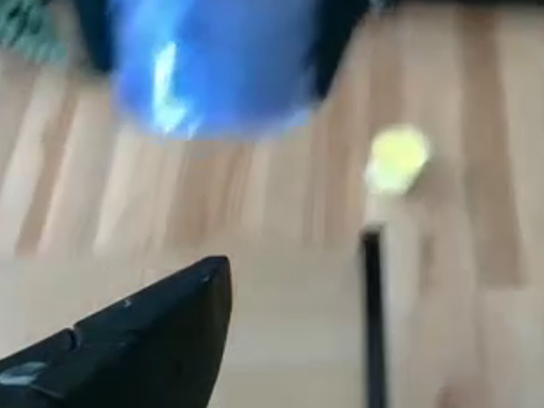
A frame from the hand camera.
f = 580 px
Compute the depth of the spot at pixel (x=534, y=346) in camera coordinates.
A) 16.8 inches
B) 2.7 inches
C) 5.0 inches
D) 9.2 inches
A)
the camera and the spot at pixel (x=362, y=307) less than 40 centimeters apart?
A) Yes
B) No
A)
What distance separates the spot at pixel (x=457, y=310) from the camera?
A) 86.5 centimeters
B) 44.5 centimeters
B)
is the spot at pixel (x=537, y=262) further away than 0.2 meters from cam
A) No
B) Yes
B)
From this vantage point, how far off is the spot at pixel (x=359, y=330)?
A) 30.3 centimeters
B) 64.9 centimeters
A)
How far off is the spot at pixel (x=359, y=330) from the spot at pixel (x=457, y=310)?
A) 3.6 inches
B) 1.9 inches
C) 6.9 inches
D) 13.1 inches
C)
